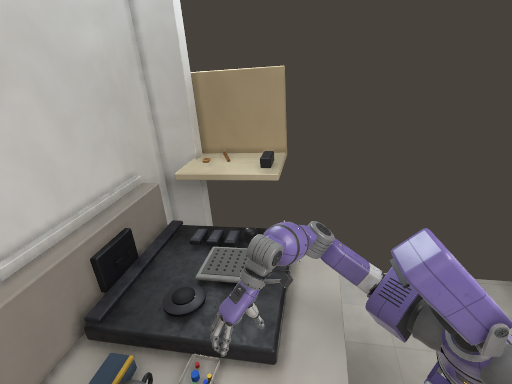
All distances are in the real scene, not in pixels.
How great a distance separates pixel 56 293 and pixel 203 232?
2.257 ft

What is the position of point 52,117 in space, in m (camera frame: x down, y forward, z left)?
(-0.285, 1.140, 0.779)

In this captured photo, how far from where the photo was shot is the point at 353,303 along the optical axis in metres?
2.289

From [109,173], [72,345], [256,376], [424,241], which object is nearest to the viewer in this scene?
[424,241]

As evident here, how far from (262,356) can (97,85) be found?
1.328 m

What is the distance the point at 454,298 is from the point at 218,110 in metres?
1.559

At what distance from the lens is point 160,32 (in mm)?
1608

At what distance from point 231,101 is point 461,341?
1550 mm

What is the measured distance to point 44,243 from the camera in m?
1.070

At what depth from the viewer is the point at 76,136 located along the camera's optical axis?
125.4cm

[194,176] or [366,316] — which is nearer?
[194,176]

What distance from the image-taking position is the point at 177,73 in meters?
1.680

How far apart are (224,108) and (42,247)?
1184mm

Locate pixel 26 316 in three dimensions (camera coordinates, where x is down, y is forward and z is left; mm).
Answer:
(378, 903, 697)

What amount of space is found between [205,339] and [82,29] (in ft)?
4.430

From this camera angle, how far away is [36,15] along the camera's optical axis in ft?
3.507

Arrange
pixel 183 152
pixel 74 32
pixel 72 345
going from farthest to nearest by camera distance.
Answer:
1. pixel 183 152
2. pixel 74 32
3. pixel 72 345

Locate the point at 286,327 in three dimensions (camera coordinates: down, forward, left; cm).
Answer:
(49.9, 109.5, -11.2)

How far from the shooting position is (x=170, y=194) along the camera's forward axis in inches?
79.59

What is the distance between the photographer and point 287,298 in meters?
1.227

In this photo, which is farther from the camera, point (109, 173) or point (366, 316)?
point (366, 316)

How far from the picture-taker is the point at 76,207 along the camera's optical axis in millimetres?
1260

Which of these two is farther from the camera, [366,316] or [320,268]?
[366,316]
